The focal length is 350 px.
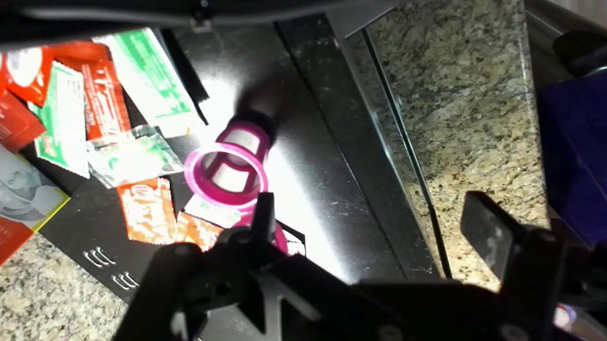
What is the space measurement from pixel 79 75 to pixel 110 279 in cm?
25.1

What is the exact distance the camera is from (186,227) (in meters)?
0.311

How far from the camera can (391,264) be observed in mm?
302

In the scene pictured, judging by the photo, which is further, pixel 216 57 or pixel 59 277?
pixel 59 277

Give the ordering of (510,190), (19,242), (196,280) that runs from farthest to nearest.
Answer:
(510,190) → (19,242) → (196,280)

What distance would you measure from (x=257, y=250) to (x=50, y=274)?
46.3 cm

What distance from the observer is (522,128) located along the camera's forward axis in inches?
20.60

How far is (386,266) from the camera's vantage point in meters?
0.305

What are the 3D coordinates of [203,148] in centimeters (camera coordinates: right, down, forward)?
(-6.2, -1.4, 20.9)

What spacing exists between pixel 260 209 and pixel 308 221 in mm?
154

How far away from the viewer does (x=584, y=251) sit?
0.117 meters

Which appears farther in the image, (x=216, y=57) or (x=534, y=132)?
(x=534, y=132)

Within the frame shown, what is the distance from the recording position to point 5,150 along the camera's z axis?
0.280 m

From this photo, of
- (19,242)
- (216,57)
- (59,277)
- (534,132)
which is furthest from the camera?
(534,132)

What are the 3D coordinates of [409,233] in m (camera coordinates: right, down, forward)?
(0.083, 0.050, 0.279)

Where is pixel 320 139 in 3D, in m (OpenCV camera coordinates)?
(0.010, -0.022, 0.239)

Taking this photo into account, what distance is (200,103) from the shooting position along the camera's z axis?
237mm

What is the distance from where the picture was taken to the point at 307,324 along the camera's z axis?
8.2 cm

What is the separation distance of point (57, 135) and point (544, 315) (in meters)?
0.315

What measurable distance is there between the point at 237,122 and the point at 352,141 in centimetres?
7.9

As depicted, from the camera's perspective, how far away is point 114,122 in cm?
25.4

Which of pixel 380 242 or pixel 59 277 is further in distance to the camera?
pixel 59 277

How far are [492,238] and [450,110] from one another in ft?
1.404
